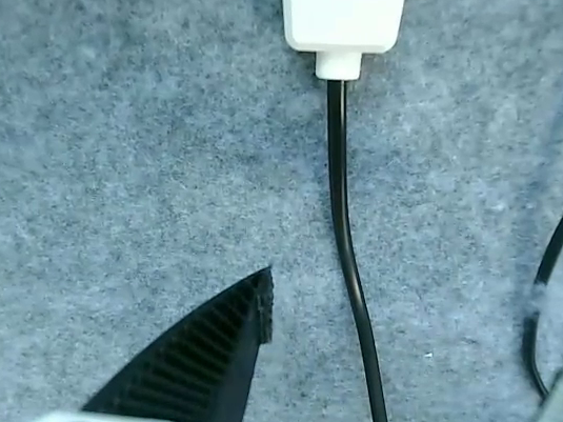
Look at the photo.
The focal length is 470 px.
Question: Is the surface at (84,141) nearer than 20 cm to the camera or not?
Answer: Yes.

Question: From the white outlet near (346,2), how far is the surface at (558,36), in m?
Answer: 0.06

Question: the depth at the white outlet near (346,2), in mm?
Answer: 111

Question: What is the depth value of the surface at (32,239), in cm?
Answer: 16

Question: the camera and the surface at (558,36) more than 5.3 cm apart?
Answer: Yes.

